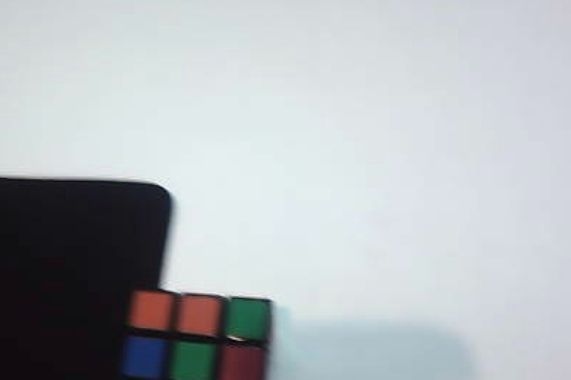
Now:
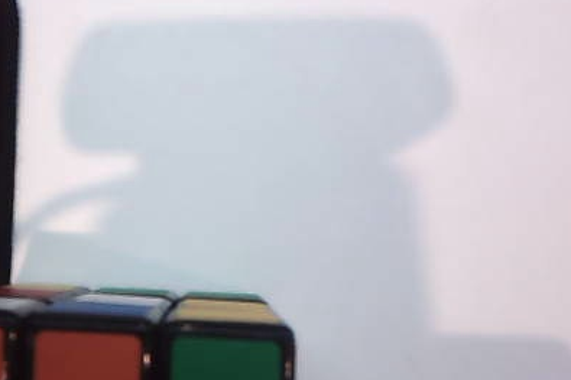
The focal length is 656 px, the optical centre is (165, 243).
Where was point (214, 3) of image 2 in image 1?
[263, 205]
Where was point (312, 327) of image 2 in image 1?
[304, 346]
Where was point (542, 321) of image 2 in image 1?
[413, 348]
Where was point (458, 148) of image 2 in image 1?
[371, 269]
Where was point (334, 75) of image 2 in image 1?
[315, 236]
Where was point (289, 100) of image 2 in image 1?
[295, 246]
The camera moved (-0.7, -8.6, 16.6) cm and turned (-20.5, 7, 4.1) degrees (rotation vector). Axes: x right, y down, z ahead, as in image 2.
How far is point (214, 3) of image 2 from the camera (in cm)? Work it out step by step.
Same point in image 1: (263, 205)
Lens distortion: small
With the camera's turn undone = (263, 205) rotated by (20.5, -7, -4.1) degrees = (174, -50)
Shift in y = -50 - 3 = -53 px
Pixels from centre = -50 - 243 = -293 px
Depth = (focal length * move down - pixels from centre * move ahead) / shift = (656 * (-8.6) - (-293) * 16.6) / (-53) = (-5641.6 - (-4863.8)) / (-53) = -777.8 / (-53) = 14.7 cm
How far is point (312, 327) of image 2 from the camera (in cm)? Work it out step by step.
Same point in image 1: (304, 346)
Lens distortion: small
With the camera's turn undone = (304, 346) rotated by (20.5, -7, -4.1) degrees = (221, 101)
Shift in y = 101 - 327 = -226 px
Pixels from centre = 101 - 243 = -142 px
Depth = (focal length * move down - pixels from centre * move ahead) / shift = (656 * (-8.6) - (-142) * 16.6) / (-226) = (-5641.6 - (-2357.2)) / (-226) = -3284.4 / (-226) = 14.5 cm
